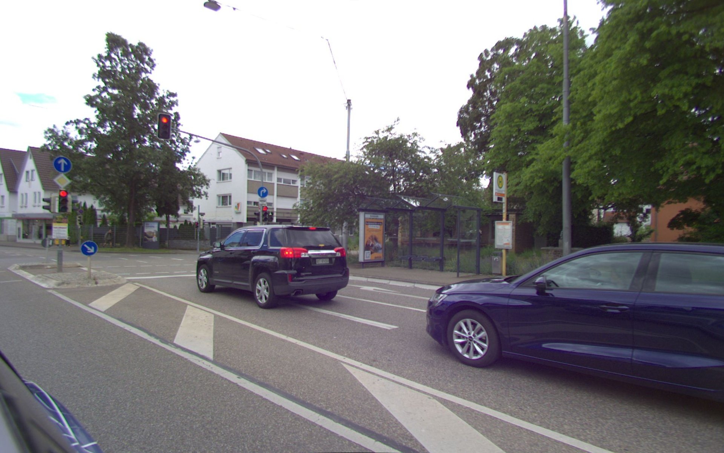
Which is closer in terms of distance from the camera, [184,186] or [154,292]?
[154,292]

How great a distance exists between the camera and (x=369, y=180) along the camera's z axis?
16590 mm

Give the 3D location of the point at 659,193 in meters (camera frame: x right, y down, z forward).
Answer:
(11.50, -1.18, 14.25)

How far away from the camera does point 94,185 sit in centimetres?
3418

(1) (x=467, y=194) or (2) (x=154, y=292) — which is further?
(1) (x=467, y=194)

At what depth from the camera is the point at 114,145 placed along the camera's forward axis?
27967mm

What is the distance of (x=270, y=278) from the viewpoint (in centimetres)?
736

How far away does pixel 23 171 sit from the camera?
155 ft

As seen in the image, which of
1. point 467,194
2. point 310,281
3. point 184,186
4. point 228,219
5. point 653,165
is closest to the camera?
point 310,281

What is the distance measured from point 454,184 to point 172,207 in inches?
1188

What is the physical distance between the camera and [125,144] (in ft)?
110

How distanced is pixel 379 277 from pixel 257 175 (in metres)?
33.0

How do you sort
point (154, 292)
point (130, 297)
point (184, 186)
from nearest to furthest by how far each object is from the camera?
point (130, 297), point (154, 292), point (184, 186)

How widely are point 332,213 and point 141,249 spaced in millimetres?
27756

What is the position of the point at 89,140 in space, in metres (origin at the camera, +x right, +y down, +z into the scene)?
(-21.31, -6.53, 30.02)

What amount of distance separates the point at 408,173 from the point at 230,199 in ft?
104

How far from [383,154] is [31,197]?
50.4 m

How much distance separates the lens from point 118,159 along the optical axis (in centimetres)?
3076

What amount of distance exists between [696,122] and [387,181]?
11.9 meters

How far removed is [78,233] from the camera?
1508 inches

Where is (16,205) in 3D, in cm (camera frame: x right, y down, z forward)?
(-4632, -266, 5118)

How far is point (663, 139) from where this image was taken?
40.1ft

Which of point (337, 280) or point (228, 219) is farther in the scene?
point (228, 219)
